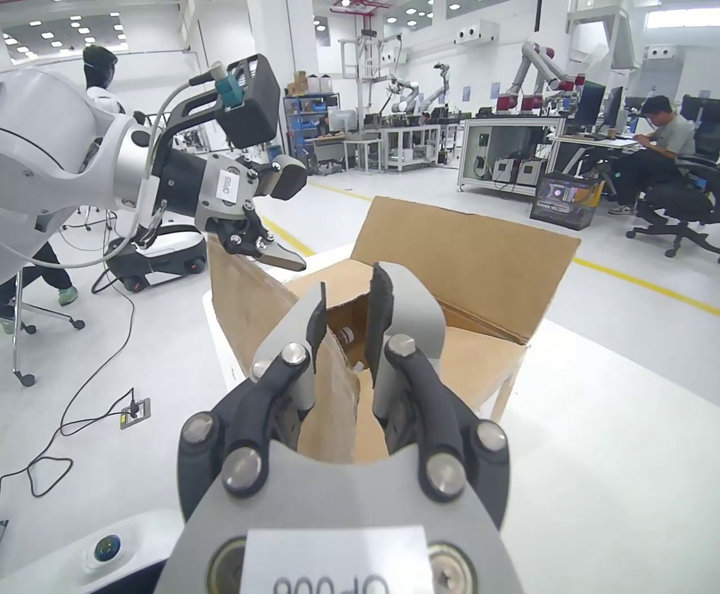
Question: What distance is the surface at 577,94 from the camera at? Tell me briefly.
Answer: I'd say 7.8 feet.

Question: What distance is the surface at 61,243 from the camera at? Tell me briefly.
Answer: I'd say 9.4 feet.

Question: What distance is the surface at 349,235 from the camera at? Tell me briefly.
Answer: I'd say 8.3 feet.

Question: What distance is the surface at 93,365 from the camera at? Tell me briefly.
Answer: I'd say 4.3 feet.

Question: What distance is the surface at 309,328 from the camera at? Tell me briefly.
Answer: I'd say 0.3 feet.

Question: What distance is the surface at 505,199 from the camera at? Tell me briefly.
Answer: I'd say 10.1 feet.

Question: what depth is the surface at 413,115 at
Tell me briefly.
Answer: 14.6 feet, roughly.

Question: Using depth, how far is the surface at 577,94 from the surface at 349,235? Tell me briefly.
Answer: About 8.5 feet apart.

